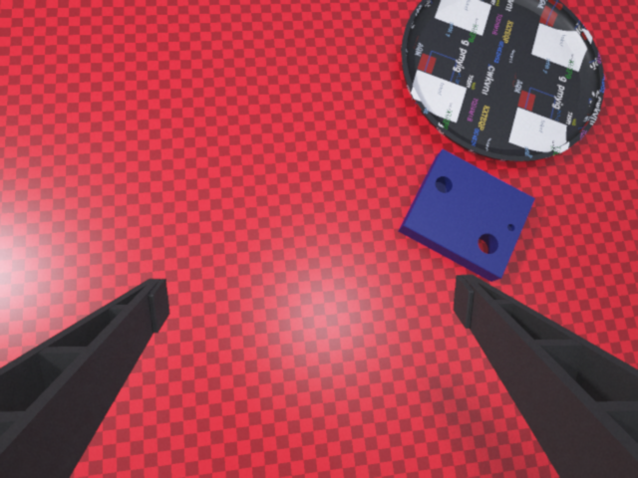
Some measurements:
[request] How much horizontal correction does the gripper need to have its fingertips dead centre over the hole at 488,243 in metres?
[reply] 0.145 m.
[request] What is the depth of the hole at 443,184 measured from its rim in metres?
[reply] 0.011 m.
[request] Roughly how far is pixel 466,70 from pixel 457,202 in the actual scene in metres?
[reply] 0.119 m.
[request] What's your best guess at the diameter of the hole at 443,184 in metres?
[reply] 0.013 m.
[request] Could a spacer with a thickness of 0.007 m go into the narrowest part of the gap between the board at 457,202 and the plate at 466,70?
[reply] Yes.
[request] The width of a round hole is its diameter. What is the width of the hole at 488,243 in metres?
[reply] 0.015 m.
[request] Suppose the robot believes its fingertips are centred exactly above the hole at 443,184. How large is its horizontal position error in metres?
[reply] 0.143 m.
